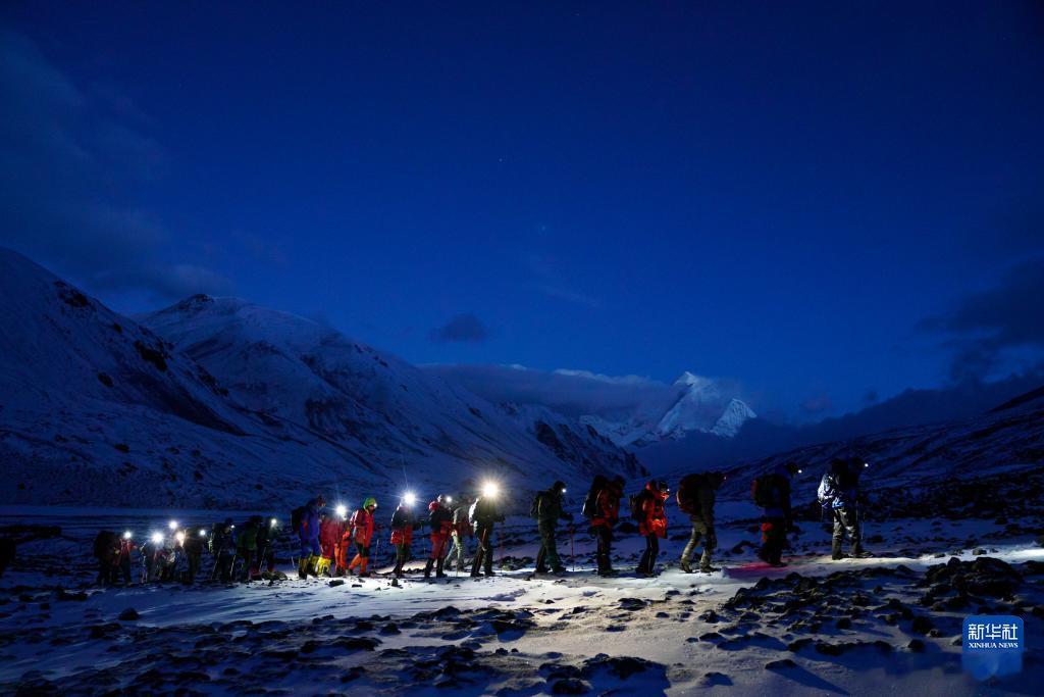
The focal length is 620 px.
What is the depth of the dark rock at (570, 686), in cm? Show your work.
Endpoints: (550, 687), (589, 687)
Actual size ≈ 36.0 cm
Size in pixels = 589 - 550 = 39 px
Distance from the camera = focal length * actual size / size in pixels = 620 * 36.0 / 39 = 572.3 cm
